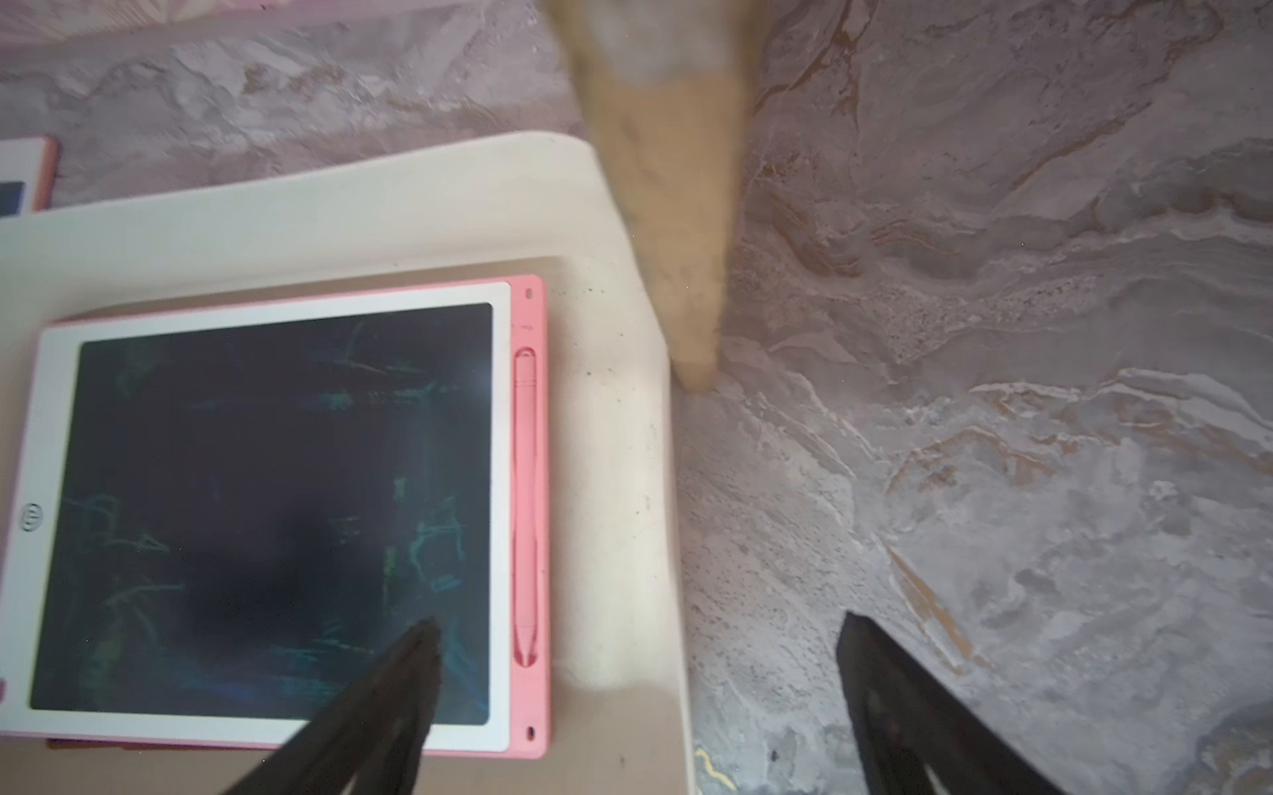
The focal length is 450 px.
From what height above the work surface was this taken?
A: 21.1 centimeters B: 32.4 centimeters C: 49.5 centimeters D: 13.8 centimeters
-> A
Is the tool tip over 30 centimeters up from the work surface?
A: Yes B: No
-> B
